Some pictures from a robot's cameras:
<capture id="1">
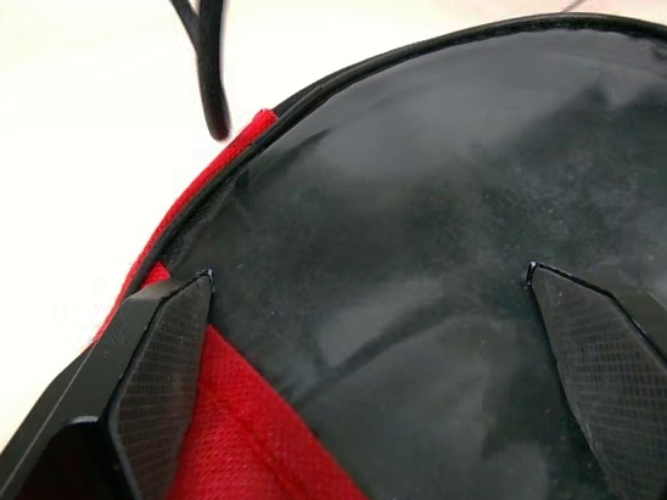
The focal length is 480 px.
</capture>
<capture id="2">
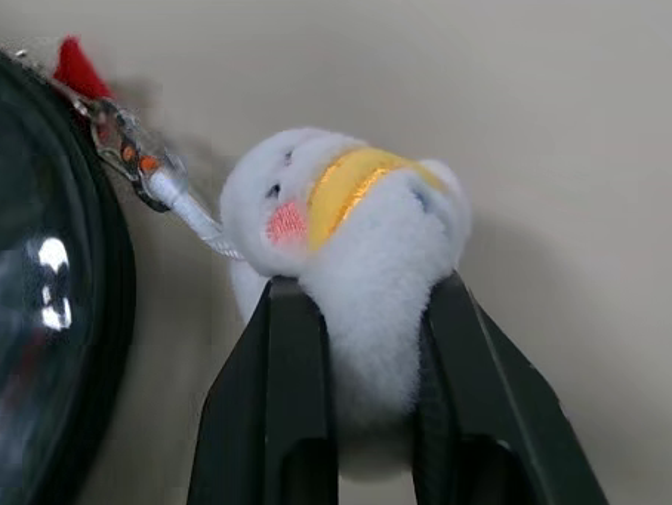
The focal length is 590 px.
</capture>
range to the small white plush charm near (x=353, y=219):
8 cm
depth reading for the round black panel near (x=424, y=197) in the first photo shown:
12 cm
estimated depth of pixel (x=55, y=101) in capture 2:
15 cm
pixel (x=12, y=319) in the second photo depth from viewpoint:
13 cm
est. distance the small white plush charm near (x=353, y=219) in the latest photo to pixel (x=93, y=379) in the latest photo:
8 cm
